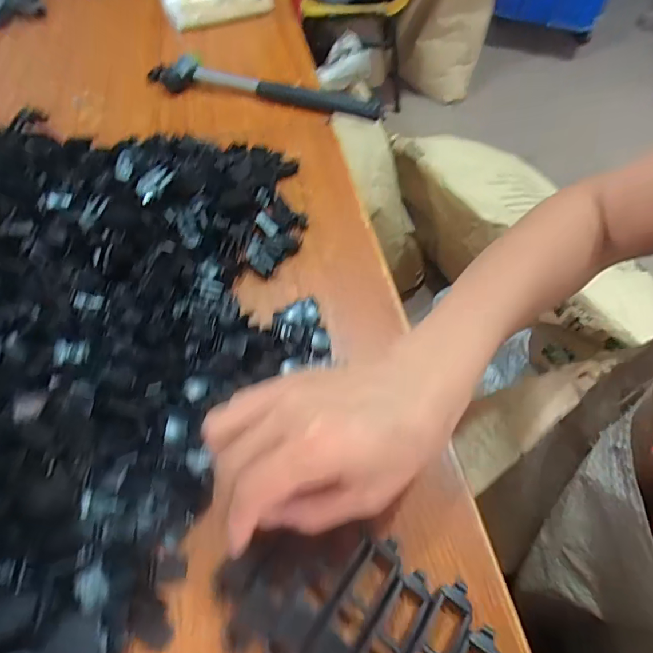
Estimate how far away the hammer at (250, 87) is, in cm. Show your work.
Opposite edges: (150, 71), (378, 102)
Physical size parallel to the image plane ≈ 24.5 cm
Size in pixels = √((378 − 150)² + (102 − 71)²) = 230 px
Focal length ≈ 450 px
Depth = focal length × physical size / size in pixels = 450 × 24.5 / 230 = 47.9 cm
